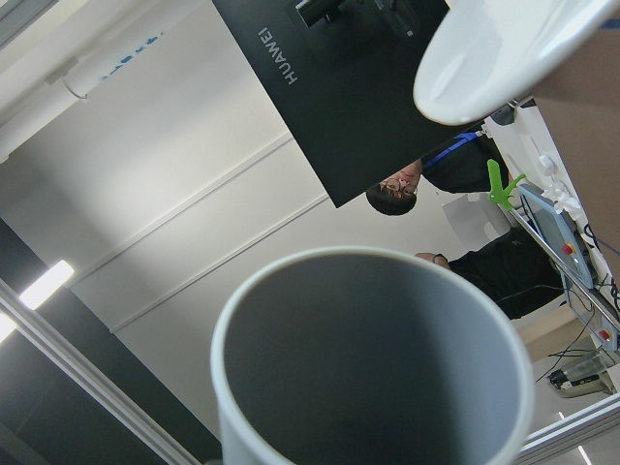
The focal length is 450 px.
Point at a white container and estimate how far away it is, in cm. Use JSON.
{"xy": [358, 356], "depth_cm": 15.8}
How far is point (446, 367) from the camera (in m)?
0.144
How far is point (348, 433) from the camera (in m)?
0.170
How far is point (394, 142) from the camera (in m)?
0.727
